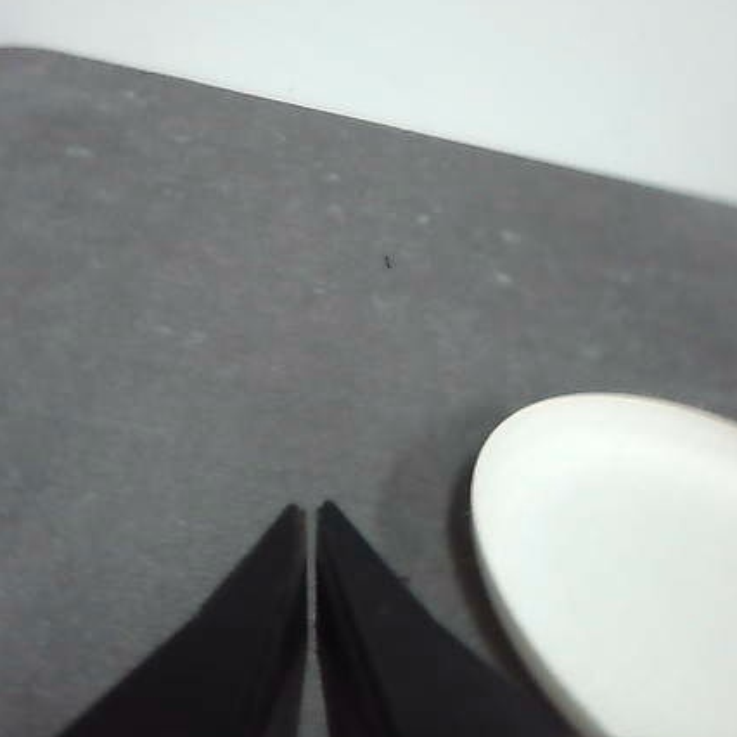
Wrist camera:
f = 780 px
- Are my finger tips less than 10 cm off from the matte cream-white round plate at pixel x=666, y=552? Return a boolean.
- false
